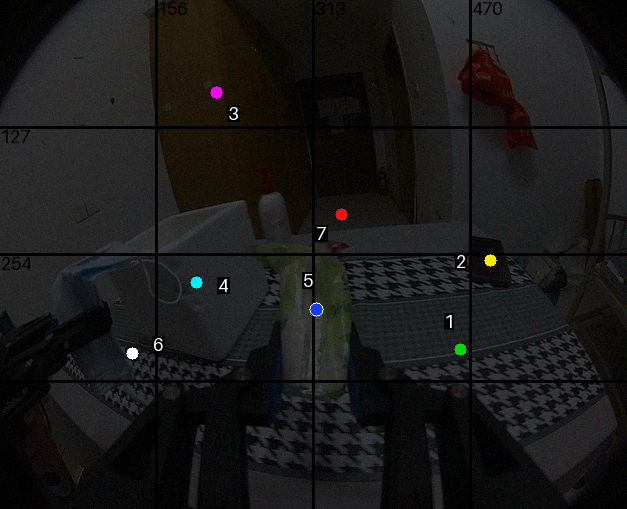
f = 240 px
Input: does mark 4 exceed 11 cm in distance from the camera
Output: yes
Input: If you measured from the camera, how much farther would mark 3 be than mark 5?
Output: 101.0 cm
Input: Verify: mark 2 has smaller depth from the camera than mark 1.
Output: no
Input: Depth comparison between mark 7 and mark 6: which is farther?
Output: mark 7
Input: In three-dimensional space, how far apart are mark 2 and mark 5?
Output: 39.7 cm
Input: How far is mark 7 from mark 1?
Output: 291.1 cm
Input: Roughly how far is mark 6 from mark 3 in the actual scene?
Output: 151.0 cm
